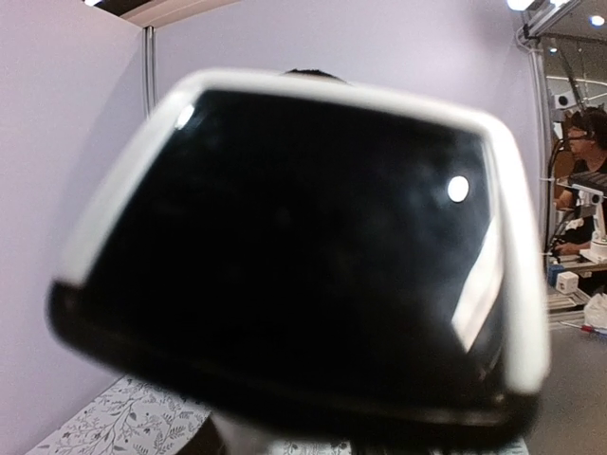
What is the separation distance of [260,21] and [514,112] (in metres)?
0.67

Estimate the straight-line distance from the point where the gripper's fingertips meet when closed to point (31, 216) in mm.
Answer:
666

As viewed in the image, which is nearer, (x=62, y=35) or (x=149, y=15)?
(x=62, y=35)

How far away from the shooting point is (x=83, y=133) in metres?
0.62

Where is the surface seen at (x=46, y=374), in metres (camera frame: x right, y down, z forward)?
(-0.516, 0.307, 0.466)

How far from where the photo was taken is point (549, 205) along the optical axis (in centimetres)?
61.7

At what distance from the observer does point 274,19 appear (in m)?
0.71

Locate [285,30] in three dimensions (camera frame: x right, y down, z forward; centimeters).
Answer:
(-3.8, -48.3, 71.3)

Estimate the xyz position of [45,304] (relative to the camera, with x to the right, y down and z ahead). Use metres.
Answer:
(-0.516, 0.164, 0.500)

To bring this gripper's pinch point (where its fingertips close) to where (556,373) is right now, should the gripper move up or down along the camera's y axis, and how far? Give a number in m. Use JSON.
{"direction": "down", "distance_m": 0.262}

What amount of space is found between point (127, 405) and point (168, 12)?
7.824 feet

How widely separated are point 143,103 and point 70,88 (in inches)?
10.60

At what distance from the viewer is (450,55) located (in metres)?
0.63

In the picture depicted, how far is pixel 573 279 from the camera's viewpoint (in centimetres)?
76.5

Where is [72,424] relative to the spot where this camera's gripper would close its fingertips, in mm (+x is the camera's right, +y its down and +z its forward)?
(-470, 360, 367)

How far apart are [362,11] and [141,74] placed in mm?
638

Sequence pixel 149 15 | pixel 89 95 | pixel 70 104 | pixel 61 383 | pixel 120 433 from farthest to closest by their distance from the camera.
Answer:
1. pixel 149 15
2. pixel 89 95
3. pixel 70 104
4. pixel 61 383
5. pixel 120 433

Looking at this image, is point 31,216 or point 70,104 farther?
point 70,104

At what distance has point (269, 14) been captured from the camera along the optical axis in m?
0.71

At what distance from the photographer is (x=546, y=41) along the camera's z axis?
1.636ft

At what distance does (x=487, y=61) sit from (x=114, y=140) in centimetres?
94.0

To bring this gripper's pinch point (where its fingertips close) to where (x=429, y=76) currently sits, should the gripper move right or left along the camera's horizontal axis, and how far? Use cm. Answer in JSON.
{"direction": "right", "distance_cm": 29.5}

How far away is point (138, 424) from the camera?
1.620 ft

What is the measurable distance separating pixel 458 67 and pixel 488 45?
10.4 centimetres

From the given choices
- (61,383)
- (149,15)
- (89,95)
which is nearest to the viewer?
(61,383)

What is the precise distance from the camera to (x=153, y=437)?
0.46m

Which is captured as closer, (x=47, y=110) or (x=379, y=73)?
(x=47, y=110)
